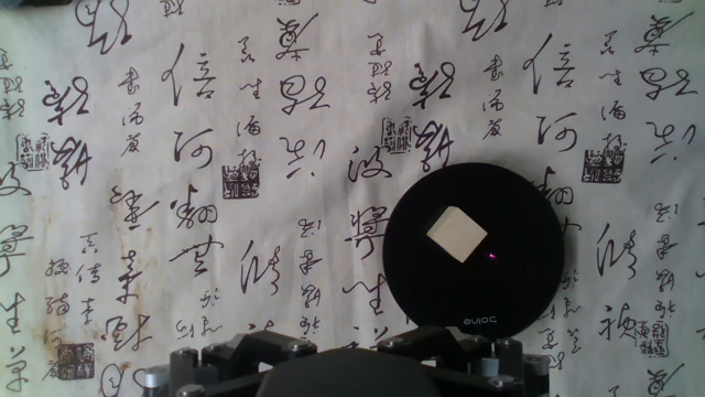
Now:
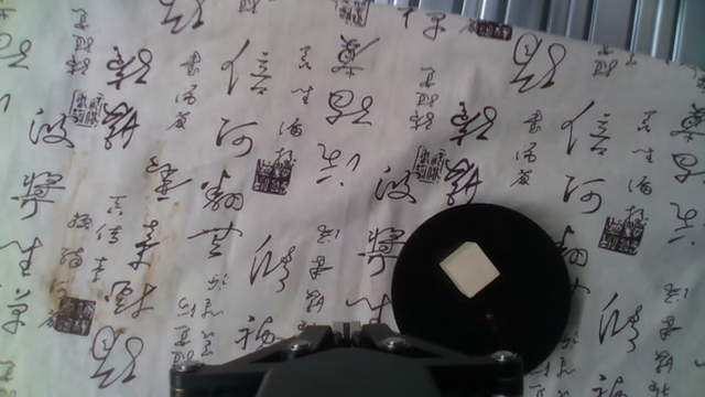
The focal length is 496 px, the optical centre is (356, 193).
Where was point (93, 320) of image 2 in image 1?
[95, 361]
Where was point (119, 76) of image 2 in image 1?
[59, 111]
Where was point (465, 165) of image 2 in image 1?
[433, 128]
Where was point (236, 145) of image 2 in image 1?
[195, 156]
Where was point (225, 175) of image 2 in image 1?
[192, 190]
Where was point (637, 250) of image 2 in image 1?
[621, 177]
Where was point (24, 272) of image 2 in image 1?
[14, 330]
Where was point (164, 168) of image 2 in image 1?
[128, 195]
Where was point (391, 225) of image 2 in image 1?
[371, 204]
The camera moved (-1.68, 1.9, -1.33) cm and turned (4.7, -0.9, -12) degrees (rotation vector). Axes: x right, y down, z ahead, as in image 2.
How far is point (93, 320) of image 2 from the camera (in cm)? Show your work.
Same point in image 1: (95, 361)
Lens distortion: small
Without the rotation = (95, 361) rotated by (-4.7, 0.9, 12) degrees = (64, 347)
Parallax in x = 64 − 93 = -29 px
Pixels from centre = 64 − 356 = -292 px
Depth = (focal length × move right − pixels from centre × move ahead) / parallax = (496 × (-1.68) − (-292) × (-1.33)) / (-29) = (-833.28 − 388.36) / (-29) = -1221.64 / (-29) = 42.1 cm
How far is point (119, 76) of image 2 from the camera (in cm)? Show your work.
Same point in image 1: (59, 111)
Lens distortion: small
Without the rotation = (59, 111) rotated by (-4.7, 0.9, 12) degrees = (92, 95)
Parallax in x = 92 − 119 = -27 px
Pixels from centre = 92 − 356 = -264 px
Depth = (focal length × move right − pixels from centre × move ahead) / parallax = (496 × (-1.68) − (-264) × (-1.33)) / (-27) = (-833.28 − 351.12) / (-27) = -1184.4 / (-27) = 43.9 cm
